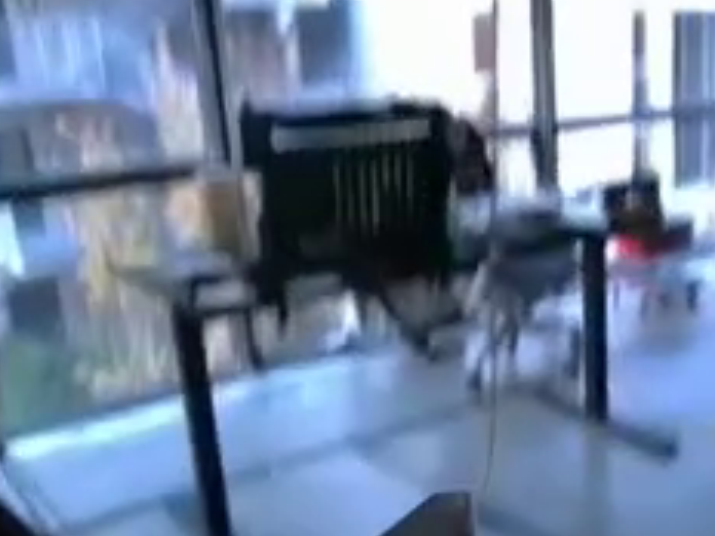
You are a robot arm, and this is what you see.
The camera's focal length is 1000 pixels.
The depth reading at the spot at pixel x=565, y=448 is 3.25 metres.
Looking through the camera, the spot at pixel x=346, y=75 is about 4.34 metres away.
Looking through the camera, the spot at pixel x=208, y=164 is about 4.08 metres away.
